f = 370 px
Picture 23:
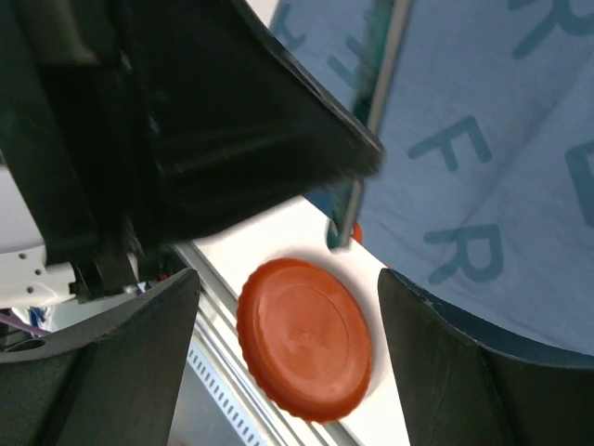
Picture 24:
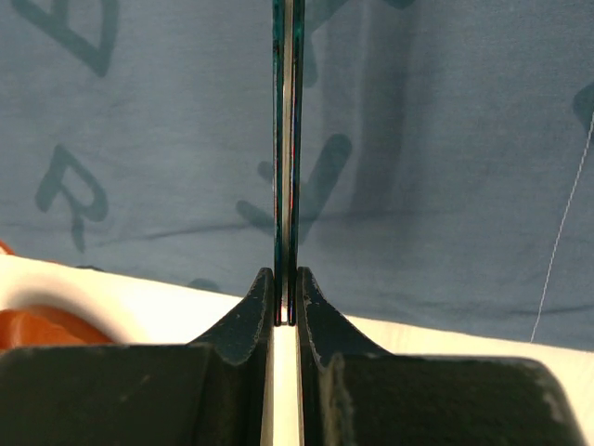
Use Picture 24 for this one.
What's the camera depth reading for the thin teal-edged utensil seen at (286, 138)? 10.6cm
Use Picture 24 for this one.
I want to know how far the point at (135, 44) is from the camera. 15.5cm
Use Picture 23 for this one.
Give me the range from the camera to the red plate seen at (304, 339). 39.5cm
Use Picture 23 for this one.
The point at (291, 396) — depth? 40.4cm
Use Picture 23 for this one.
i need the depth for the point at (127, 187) 8.4cm
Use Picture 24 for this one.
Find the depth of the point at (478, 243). 14.2cm
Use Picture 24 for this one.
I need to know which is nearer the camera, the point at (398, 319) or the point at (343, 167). The point at (343, 167)
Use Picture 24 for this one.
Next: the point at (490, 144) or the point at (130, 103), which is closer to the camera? The point at (490, 144)
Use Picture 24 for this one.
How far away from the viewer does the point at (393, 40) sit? 12.1cm
